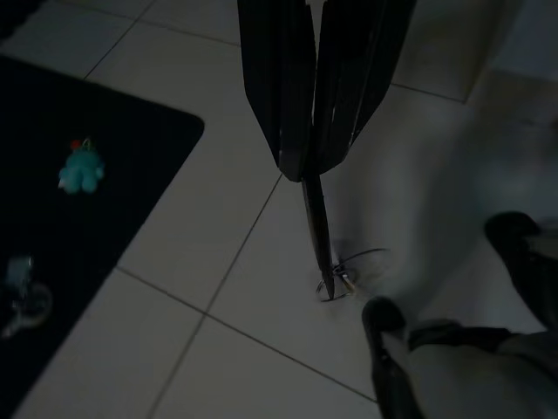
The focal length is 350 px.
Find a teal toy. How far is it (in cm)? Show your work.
Pixel: (81, 170)
Edge pixels: (69, 194), (95, 150)
Size in the image = √((95 - 69)² + (194 - 150)²) = 51 px
True size ≈ 11.3 cm
Depth = focal length × true size / size in the image = 350 × 11.3 / 51 = 77.5 cm
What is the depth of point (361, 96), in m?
0.07
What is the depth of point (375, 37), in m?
0.07
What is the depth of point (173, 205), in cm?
73.1
